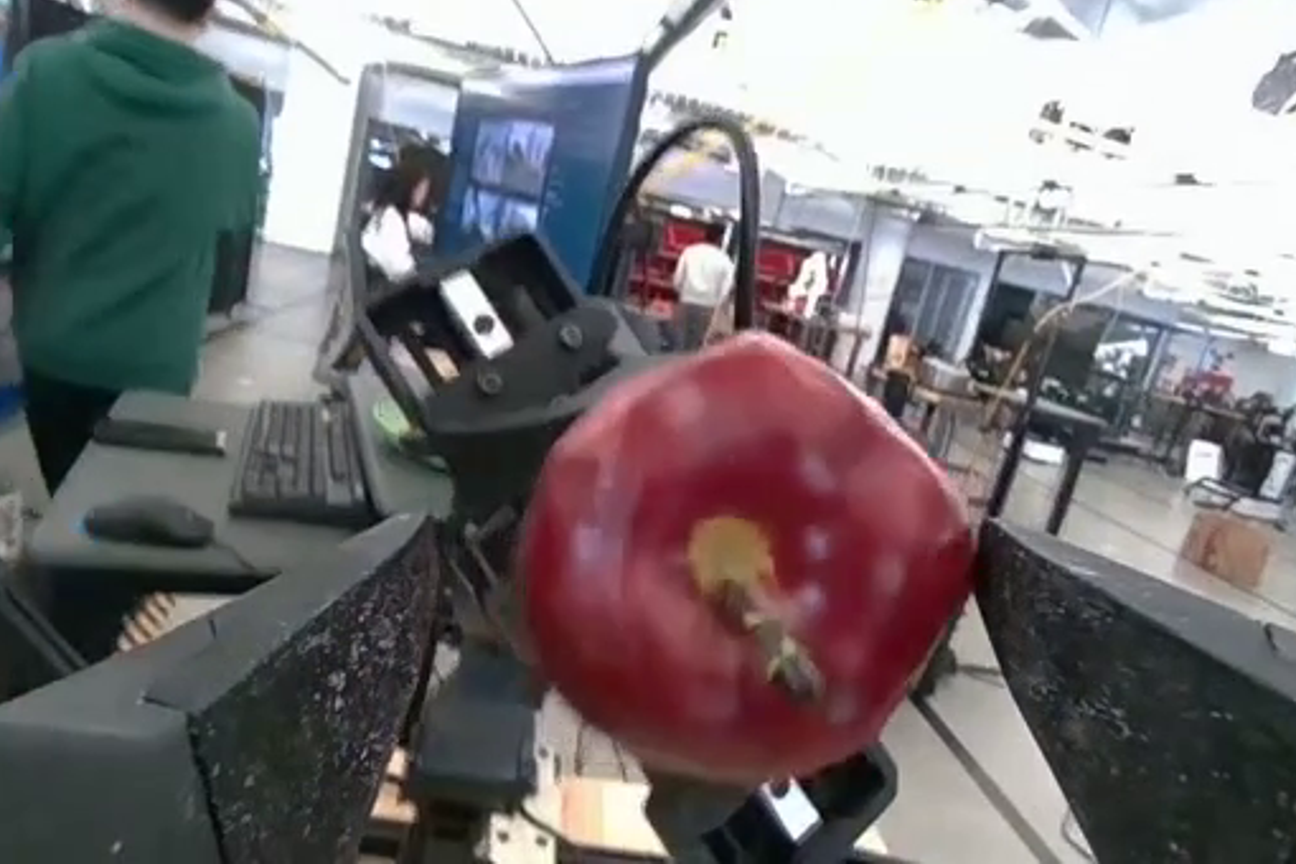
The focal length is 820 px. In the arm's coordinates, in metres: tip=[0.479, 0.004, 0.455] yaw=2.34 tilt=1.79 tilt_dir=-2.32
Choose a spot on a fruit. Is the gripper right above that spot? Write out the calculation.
Fruit: at (738, 560)
Spot straight below the gripper: (709, 552)
Offset right in the image: about 0.002 m
Offset up in the image: about -0.008 m
Image right, in the arm's axes = (cos(yaw), sin(yaw)) = (cos(2.34), sin(2.34)) = (-0.696, 0.718)
Image up, in the arm's axes = (-sin(yaw), cos(yaw)) = (-0.718, -0.696)
Move = offset right * image right + offset up * image up = 0.002 * (-0.696, 0.718) + (-0.008) * (-0.718, -0.696) = (0.004, 0.007) m
Goal = tip + move = (0.479, 0.004) + (0.004, 0.007) = (0.483, 0.011) m
Length of the move = sqrt(0.004^2 + 0.007^2) = 0.008 m
Lined up (within 0.02 m)? 0.008 < 0.02, so yes
